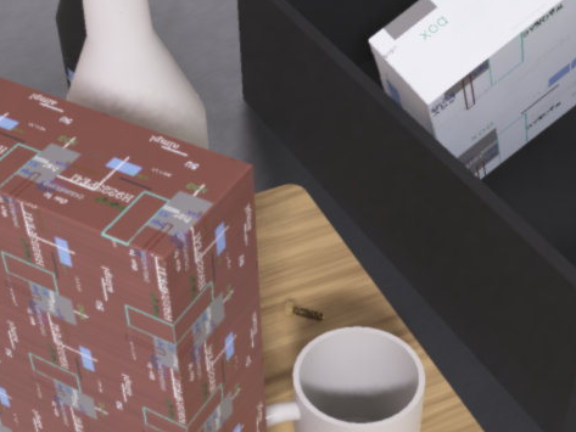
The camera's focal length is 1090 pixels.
- the mug @ (353, 393) depth value (millimeters): 629
- distance camera to the box @ (26, 292) (millimeters): 401
- depth at the bolt @ (301, 312) (millimeters): 704
- direct distance the mug @ (353, 393)–point (289, 43) (millimeters): 270
- point (72, 402) compared to point (505, 152), nearer: point (72, 402)
- which nearer point (228, 183) or point (289, 43): point (228, 183)
